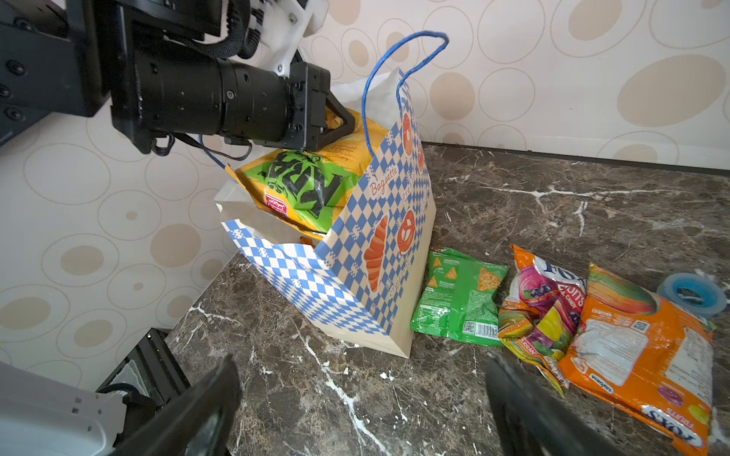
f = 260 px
**Forward gap along the gripper's pointing direction between gripper tips and the multicoloured candy packet located at (541, 309)? Answer in centimetres. Leave out the unit.**
18.6

**In which direction and by how much should the end effector translate sideways to align with the multicoloured candy packet located at (541, 309)? Answer in centimetres.**
right: 23.2

**What is the distance that the fingertips are from the green packet located at (454, 314)? Answer in centimetres. Leave out the unit.**
30.5

